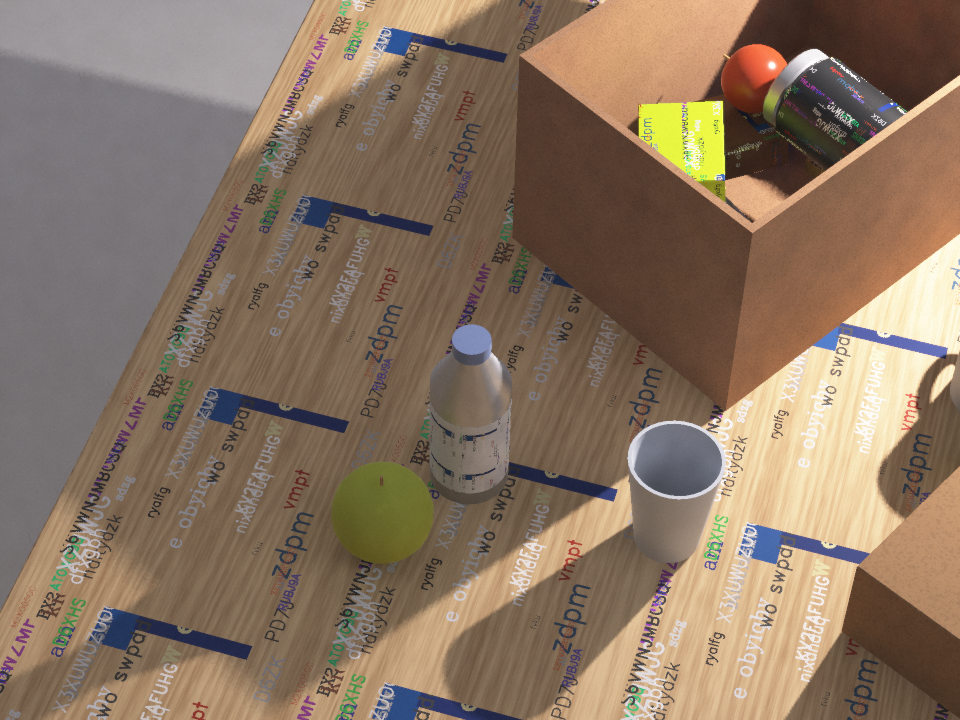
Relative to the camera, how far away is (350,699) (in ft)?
6.080

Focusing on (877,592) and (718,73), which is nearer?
(877,592)

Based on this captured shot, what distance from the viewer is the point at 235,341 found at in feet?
6.803

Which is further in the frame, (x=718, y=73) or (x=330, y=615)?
(x=718, y=73)

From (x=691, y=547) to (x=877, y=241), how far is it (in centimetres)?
31.9

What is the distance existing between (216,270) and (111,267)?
993 millimetres

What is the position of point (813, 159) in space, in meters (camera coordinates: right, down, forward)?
(0.282, -0.170, 2.072)

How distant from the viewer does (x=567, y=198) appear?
2.046 metres

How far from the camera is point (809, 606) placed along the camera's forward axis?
191.3 centimetres

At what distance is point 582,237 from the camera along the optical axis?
81.15 inches

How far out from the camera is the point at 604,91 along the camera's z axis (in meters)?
2.099

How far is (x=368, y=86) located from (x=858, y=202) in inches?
20.57

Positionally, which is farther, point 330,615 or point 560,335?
point 560,335

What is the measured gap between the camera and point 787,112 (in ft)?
6.766

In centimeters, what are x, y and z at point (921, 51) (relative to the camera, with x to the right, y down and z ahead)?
(39.5, -27.6, 219.0)

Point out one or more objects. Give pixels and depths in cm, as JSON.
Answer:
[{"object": "box", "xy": [688, 139], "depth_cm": 206.5}, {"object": "cup", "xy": [673, 472], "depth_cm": 193.5}]

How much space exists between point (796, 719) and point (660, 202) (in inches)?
16.44

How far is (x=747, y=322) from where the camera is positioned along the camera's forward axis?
195.8 cm
